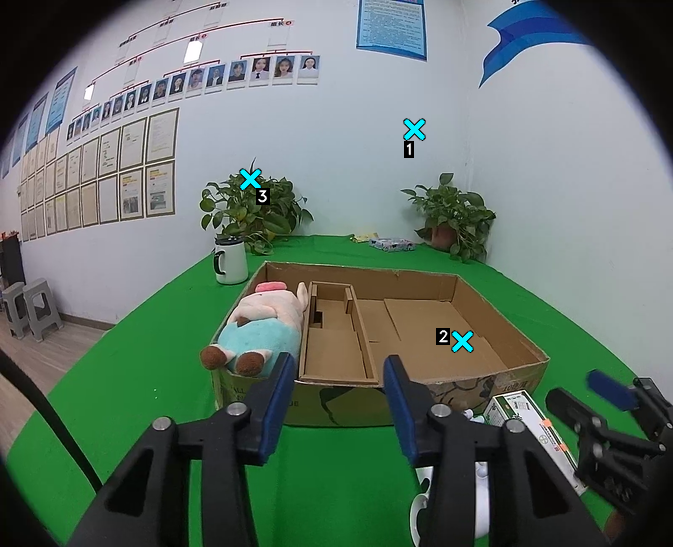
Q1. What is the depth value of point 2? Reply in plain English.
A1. Close to 16.9 inches.

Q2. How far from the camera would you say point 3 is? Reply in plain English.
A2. I'd estimate 42.0 inches.

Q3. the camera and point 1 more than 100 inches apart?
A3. no

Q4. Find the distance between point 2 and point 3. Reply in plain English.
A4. I'd say 42.7 inches.

